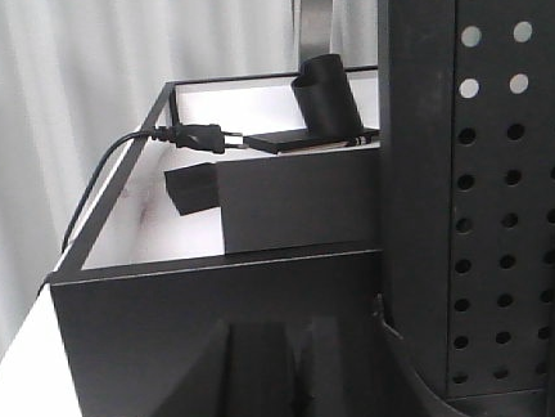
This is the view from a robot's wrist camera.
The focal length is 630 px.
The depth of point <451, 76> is 0.20 metres.
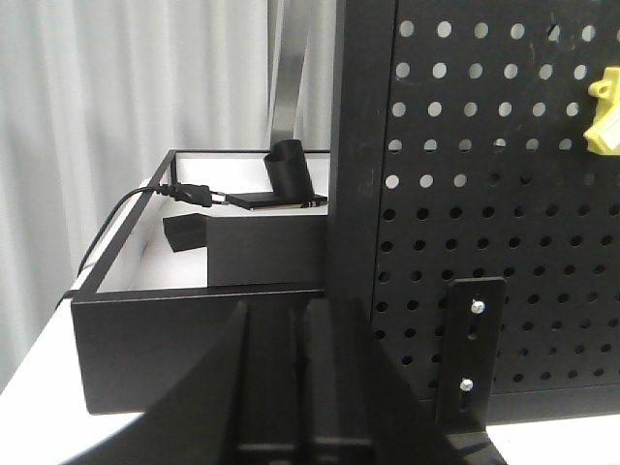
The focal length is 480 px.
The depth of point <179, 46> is 0.88 metres.
